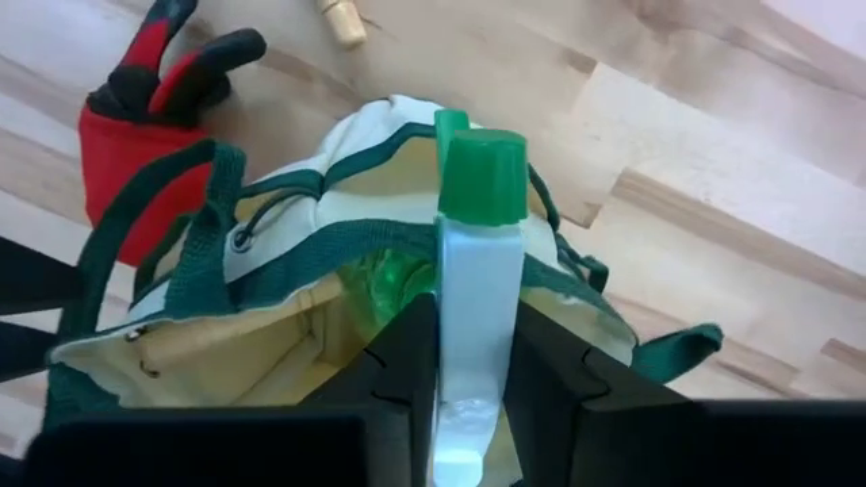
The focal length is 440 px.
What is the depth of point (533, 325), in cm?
8.6
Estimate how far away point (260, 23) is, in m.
0.240
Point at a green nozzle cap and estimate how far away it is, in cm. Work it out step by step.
Location: (482, 172)
Edges: (441, 174), (529, 180)
Size in the image = √((529 - 441)² + (180 - 174)²) = 88 px
True size ≈ 1.6 cm
Depth = focal length × true size / size in the image = 440 × 1.6 / 88 = 8.0 cm
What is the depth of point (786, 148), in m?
0.253
